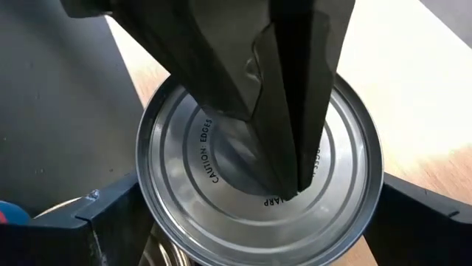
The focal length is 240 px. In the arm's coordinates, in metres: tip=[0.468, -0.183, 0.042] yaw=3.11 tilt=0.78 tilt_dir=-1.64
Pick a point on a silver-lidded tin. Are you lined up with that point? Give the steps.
Silver-lidded tin: pixel (259, 174)
Spot straight below the gripper: (258, 174)
Offset right in the image ≈ -0.004 m
Offset up in the image ≈ -0.009 m
Image right, in the arm's axes = (cos(yaw), sin(yaw)) = (cos(3.11), sin(3.11)) = (-1.000, 0.032)
Image up, in the arm's axes = (-sin(yaw), cos(yaw)) = (-0.032, -1.000)
Move = offset right · image right + offset up · image up = -0.004 · (-1.000, 0.032) + (-0.009) · (-0.032, -1.000) = (0.004, 0.009) m
Target = tip + move = (0.468, -0.183) + (0.004, 0.009) = (0.472, -0.174) m
Distance to move = √(0.004² + 0.009²) = 0.010 m
Lined up (within 0.02 m)? 0.010 < 0.02, so yes
